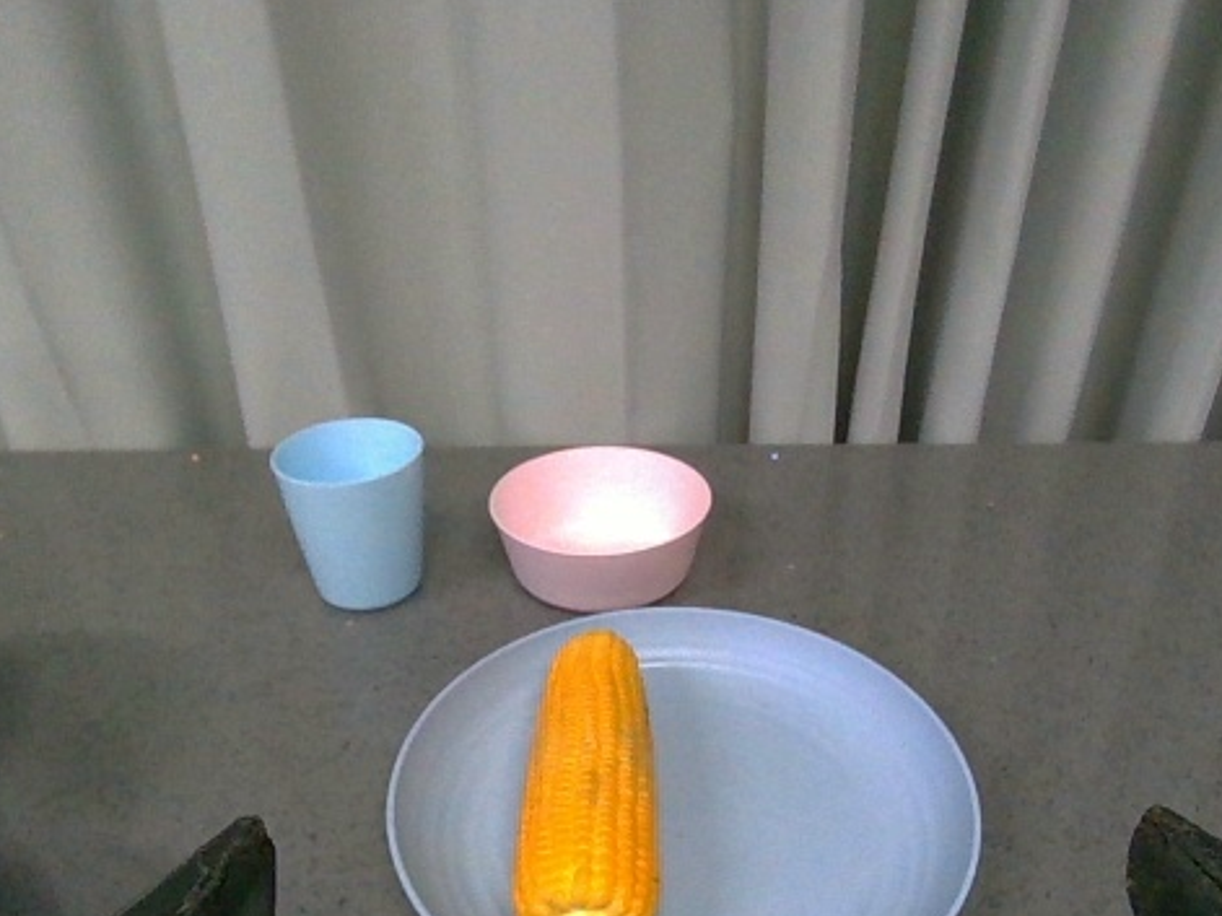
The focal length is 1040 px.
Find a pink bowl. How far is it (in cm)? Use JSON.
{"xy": [598, 520], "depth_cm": 59.9}
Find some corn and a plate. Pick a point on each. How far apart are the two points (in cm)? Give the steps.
Corn: pixel (587, 855), depth ≈ 34.2 cm
Plate: pixel (815, 790), depth ≈ 42.2 cm
Offset in the image plane ≈ 9.1 cm
Depth offset = 42.2 - 34.2 = 8.0 cm
Total distance = √(offset in the image plane² + depth offset²) = √(9.1² + 8.0²) = 12.1 cm
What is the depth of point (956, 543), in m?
0.59
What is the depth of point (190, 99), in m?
0.58
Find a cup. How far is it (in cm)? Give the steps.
Location: (380, 543)
Edges: (347, 419), (347, 608)
Size in the image = 608 - 419 = 189 px
True size ≈ 10.1 cm
Distance = focal length · true size / size in the image = 1040 · 10.1 / 189 = 55.6 cm
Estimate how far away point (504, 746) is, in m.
0.44
